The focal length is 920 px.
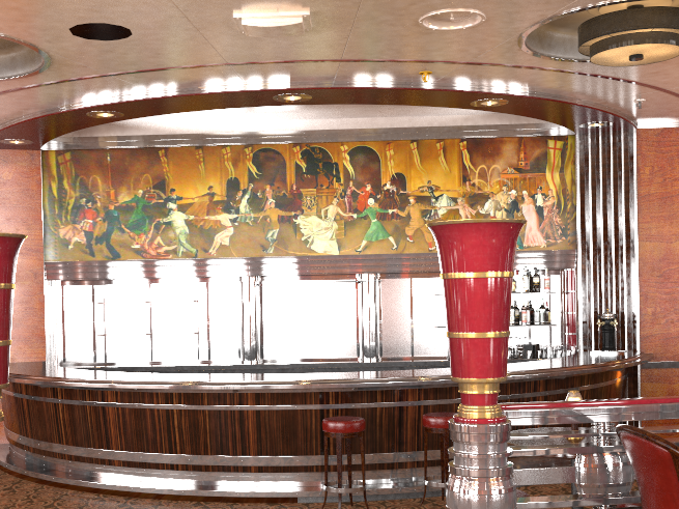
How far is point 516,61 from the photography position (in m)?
7.57

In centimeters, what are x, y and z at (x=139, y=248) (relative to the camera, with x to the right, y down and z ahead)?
(-237, -7, 1084)

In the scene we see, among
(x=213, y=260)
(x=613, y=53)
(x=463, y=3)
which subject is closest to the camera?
(x=463, y=3)

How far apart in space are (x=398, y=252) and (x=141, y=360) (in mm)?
3349

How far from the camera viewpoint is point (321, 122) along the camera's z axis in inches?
426

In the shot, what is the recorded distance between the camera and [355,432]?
23.7 ft

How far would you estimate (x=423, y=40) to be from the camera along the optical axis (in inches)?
271

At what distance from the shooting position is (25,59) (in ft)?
24.4

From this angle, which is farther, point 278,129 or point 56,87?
point 278,129

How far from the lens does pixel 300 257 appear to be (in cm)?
1077

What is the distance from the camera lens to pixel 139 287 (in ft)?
36.2

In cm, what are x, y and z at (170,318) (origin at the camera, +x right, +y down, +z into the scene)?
(-204, 77, 1100)

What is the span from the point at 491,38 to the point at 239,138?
4.56 metres

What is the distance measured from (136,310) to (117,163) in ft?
5.80

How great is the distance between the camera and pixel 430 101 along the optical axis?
342 inches

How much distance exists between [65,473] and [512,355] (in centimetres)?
510

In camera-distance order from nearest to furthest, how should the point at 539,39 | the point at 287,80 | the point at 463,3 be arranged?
1. the point at 463,3
2. the point at 539,39
3. the point at 287,80

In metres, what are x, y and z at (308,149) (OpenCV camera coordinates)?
(-0.37, -1.23, 10.87)

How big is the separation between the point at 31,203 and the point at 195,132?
211cm

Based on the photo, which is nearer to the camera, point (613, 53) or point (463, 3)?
point (463, 3)

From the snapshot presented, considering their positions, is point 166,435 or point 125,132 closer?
point 166,435

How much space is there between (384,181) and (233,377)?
12.2 ft

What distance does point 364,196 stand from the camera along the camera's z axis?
35.6ft
